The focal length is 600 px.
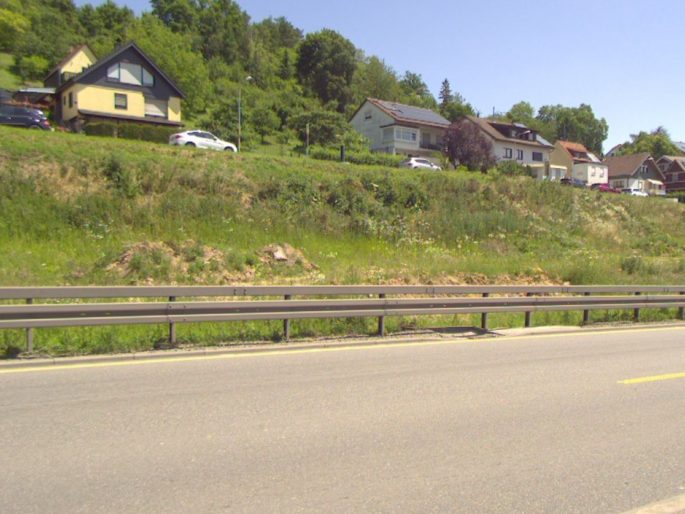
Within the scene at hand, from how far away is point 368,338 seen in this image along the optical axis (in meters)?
10.3

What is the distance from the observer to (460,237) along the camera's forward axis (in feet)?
114

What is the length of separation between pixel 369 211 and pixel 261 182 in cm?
619

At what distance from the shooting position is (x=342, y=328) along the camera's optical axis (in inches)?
441

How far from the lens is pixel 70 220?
24332 mm

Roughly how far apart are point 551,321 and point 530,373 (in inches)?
241

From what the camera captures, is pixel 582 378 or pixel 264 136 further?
pixel 264 136

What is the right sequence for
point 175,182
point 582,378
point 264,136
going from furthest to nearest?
point 264,136 > point 175,182 > point 582,378

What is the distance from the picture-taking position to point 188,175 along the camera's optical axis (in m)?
30.8

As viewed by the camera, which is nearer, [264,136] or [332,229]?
[332,229]

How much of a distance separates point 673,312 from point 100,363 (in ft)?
49.2

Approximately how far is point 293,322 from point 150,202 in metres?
16.3

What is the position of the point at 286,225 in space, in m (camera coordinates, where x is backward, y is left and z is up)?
(-29.42, 2.71, 1.48)

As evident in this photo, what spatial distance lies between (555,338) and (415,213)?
23.9 m

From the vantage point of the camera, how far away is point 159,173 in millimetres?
29691

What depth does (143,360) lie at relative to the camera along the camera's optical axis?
25.9ft

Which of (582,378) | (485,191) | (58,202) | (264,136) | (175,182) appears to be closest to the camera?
(582,378)

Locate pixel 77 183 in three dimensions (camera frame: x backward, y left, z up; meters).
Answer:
(-27.39, 11.99, 3.19)

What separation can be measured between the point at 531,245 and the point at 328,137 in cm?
3127

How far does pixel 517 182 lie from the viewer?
46243 millimetres

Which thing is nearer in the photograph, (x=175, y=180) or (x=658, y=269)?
(x=658, y=269)

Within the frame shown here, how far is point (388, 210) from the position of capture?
116 ft

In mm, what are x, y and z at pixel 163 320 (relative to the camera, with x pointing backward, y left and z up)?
(-9486, 2807, -961)
